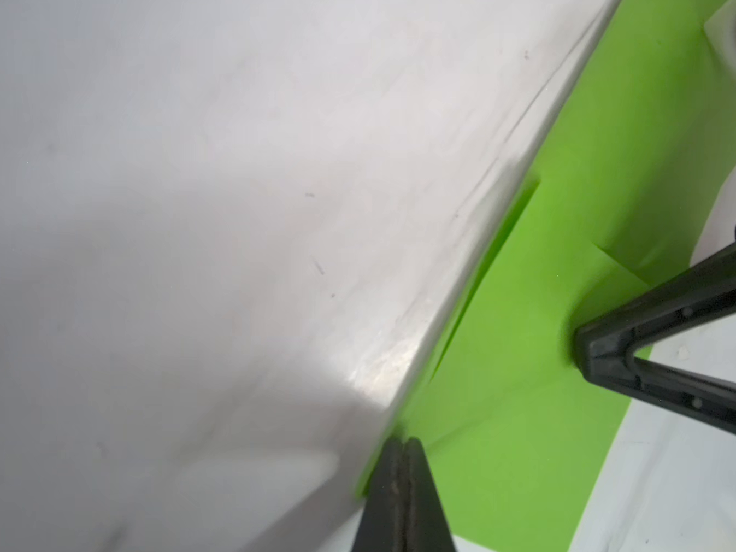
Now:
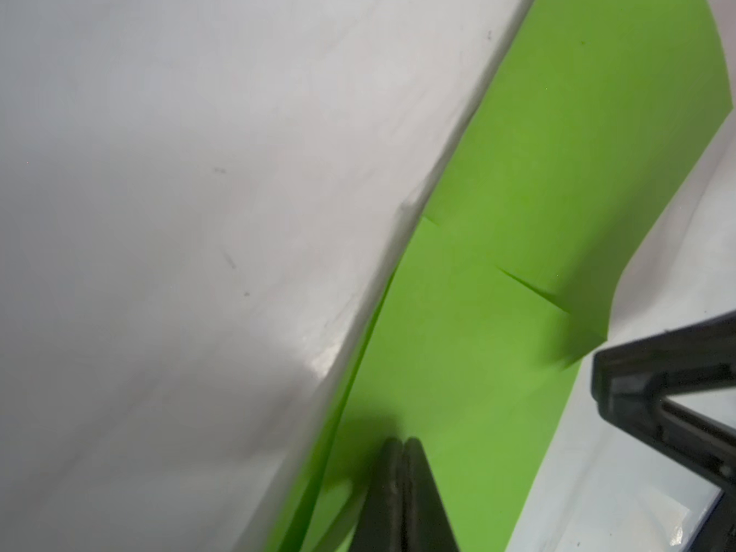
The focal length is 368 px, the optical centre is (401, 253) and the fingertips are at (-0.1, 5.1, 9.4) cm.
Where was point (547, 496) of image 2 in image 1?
[611, 489]
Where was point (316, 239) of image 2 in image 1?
[386, 246]
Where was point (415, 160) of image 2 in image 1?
[465, 171]
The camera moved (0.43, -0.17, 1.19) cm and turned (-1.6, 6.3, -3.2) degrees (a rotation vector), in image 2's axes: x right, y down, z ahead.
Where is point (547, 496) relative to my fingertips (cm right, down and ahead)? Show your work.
In image 1: (611, 489)
Lens distortion: small
Corrected for the turn = (611, 489) rotated by (1.6, -6.3, 3.2) degrees = (545, 473)
Disparity in y = 473 - 496 = -23 px
Pixels from centre = 473 - 253 = 220 px
Depth = (focal length × move down - pixels from centre × move ahead) / disparity = (368 × (-0.17) - 220 × 1.19) / (-23) = (-62.56 - 261.8) / (-23) = -324.36 / (-23) = 14.1 cm
Right of the camera ≈ 5.6 cm
Down from the camera ≈ 8.8 cm
Offset = (right, down, depth) - fingertips = (5.6, 8.8, 14.1) - (-0.1, 5.1, 9.4) = (5.7, 3.7, 4.7) cm
Between the fingers? no
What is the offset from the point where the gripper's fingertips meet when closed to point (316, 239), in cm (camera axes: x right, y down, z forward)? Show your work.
In image 1: (386, 246)
Lens distortion: small
Corrected for the turn = (386, 246) rotated by (1.6, -6.3, 3.2) degrees = (346, 234)
Disparity in x = 346 - 316 = 30 px
Pixels from centre = 346 - 401 = -55 px
Depth = (focal length × move right - pixels from centre × move ahead) / disparity = (368 × 0.43 - (-55) × 1.19) / 30 = (158.24 - (-65.45)) / 30 = 223.69 / 30 = 7.5 cm
Right of the camera = (x - centre x) × depth / focal length = (316 - 401) × 7.5 / 368 = -1.7 cm
Down from the camera = (y - centre y) × depth / focal length = (239 - 253) × 7.5 / 368 = -0.3 cm
Offset = (right, down, depth) - fingertips = (-1.7, -0.3, 7.5) - (-0.1, 5.1, 9.4) = (-1.6, -5.4, -1.9) cm
Between the fingers? no
